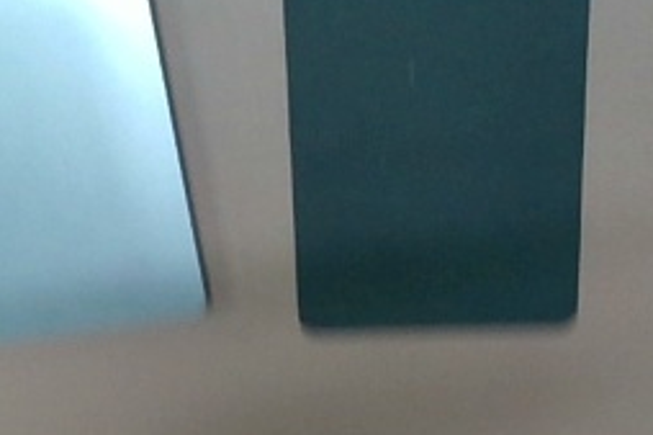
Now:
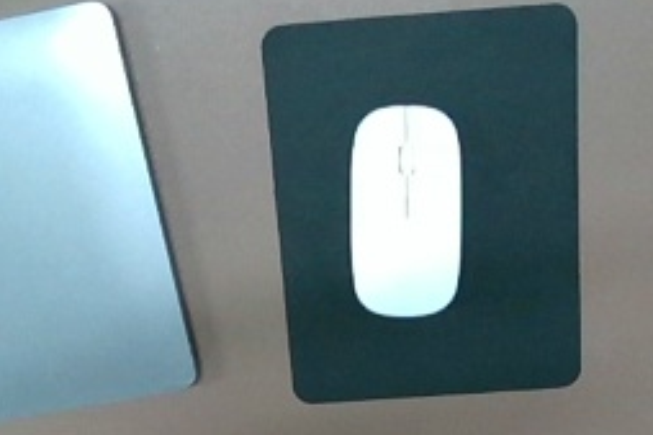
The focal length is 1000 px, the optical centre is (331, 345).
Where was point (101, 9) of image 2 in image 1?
out of view
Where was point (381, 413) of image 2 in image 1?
[380, 347]
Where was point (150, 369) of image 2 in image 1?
[159, 294]
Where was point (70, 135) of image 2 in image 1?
[92, 60]
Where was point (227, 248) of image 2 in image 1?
[239, 180]
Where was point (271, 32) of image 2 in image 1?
out of view
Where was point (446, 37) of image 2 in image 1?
out of view
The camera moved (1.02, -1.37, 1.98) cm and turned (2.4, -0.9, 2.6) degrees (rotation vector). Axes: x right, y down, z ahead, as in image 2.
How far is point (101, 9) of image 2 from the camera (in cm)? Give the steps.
Same point in image 1: out of view, so can't triangulate
Depth by eye ≈ 50.2 cm
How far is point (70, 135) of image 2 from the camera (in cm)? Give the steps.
Same point in image 1: (92, 60)
Lens distortion: small
Corrected for the turn = (92, 60) rotated by (-2.4, 0.9, -2.6) degrees = (99, 116)
Disparity in x = 99 − 70 = 29 px
Pixels from centre = 99 − 331 = -232 px
Depth = (focal length × move right − pixels from centre × move ahead) ÷ disparity = (1000 × 1.02 − (-232) × 1.98) ÷ 29 = (1020 − (-459.36)) ÷ 29 = 1479.36 ÷ 29 = 51.0 cm
